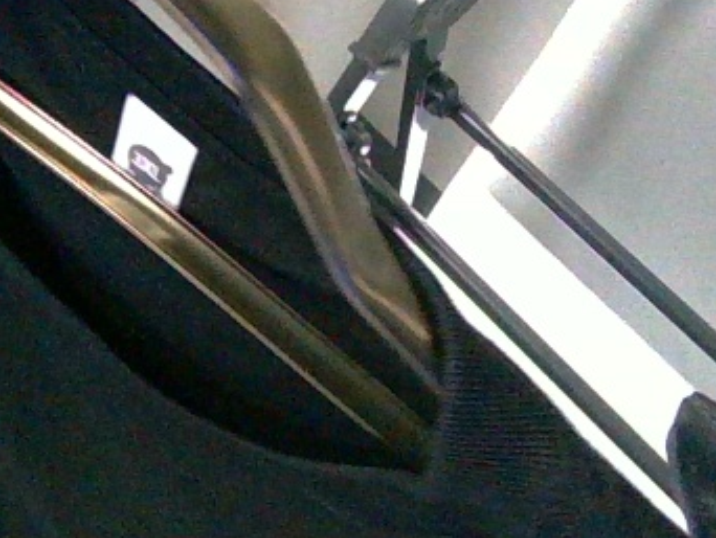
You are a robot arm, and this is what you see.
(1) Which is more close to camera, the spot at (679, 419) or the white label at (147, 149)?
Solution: spot at (679, 419)
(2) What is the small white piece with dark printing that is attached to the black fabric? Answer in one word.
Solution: Label
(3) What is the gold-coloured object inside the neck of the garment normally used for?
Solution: Hanging up clothes.
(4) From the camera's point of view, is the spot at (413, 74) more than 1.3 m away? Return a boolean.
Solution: False
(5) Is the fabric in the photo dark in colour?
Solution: Yes, the fabric is black or very dark.
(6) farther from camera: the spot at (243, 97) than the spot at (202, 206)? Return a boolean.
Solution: False
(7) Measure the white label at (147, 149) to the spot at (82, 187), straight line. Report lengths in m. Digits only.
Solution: 0.019
